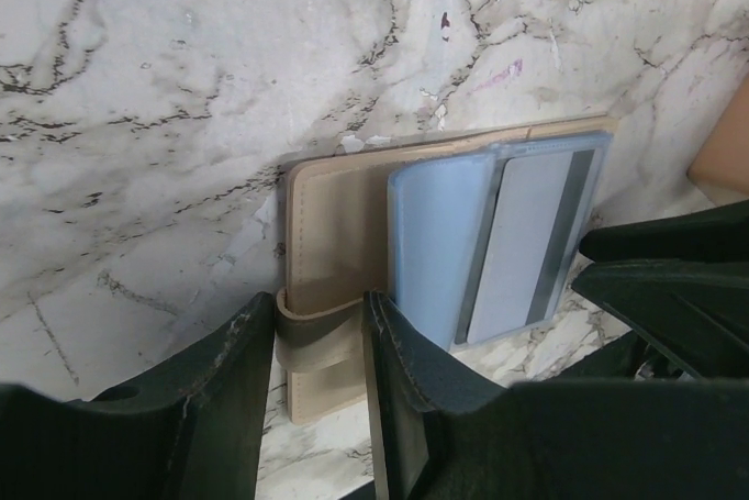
Prompt: How far in front of the tool tip does the wallet at column 337, row 186 sit along the gripper's axis, ignoring sideways offset?
Response: 0.9 inches

Prompt: So if I just push forward from here, do I pass within 0.47 inches of the wallet at column 337, row 186?
1) Yes
2) No
Response: 2

